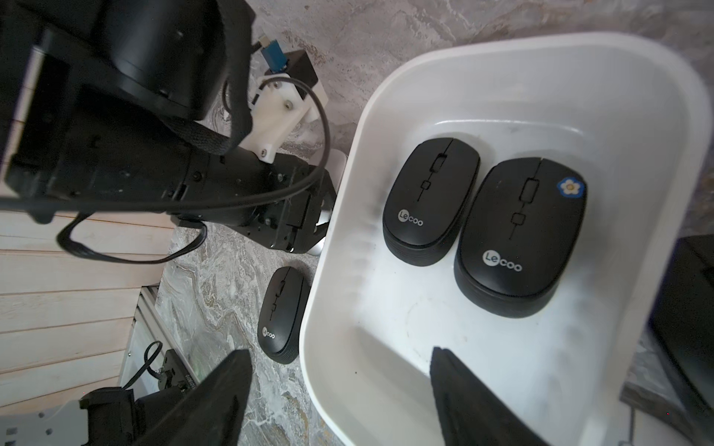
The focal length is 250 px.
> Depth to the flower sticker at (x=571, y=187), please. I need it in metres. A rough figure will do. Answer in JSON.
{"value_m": 0.15}
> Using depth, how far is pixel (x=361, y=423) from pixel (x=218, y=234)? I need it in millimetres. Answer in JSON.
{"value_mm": 342}
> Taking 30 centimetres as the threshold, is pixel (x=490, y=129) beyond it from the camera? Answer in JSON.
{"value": false}
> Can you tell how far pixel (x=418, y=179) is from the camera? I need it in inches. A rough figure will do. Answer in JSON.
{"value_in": 8}
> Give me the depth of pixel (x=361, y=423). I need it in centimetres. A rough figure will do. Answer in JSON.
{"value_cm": 18}
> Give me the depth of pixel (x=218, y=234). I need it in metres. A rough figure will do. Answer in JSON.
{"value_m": 0.41}
